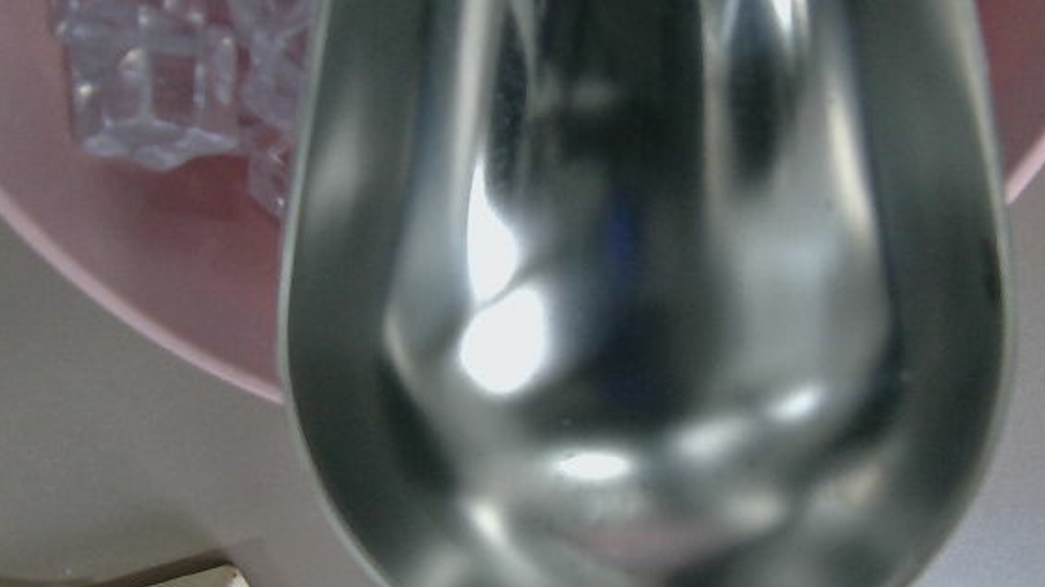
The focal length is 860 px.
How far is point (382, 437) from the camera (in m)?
0.130
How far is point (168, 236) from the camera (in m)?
0.167
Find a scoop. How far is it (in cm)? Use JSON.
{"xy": [646, 260], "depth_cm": 13.1}
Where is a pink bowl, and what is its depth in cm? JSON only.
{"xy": [173, 251], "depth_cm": 16.6}
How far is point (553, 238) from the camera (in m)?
0.133
